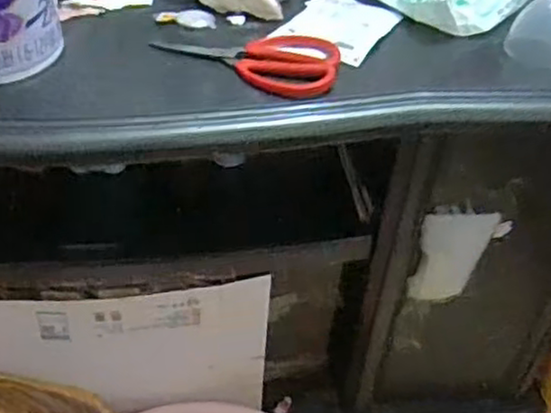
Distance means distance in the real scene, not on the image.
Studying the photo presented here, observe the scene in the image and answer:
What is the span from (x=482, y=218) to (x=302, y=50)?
0.872ft

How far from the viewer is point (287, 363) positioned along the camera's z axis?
871mm

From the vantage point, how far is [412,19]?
0.683m

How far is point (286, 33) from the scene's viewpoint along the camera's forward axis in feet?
2.084

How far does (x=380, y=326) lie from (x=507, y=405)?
23.9 centimetres

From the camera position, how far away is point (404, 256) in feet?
2.455

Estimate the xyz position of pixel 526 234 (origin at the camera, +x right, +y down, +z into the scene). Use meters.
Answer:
(0.281, 0.031, 0.798)

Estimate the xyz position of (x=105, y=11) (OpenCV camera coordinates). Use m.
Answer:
(-0.160, -0.183, 0.656)

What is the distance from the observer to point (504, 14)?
67.7 cm

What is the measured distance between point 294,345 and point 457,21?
0.423 meters

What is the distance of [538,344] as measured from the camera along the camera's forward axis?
89.0cm

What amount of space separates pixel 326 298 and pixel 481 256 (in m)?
0.182

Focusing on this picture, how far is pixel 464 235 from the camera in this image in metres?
0.736

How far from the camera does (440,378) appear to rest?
35.35 inches

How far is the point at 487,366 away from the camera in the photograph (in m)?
0.899

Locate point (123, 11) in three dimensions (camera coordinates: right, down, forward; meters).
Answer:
(-0.143, -0.184, 0.658)
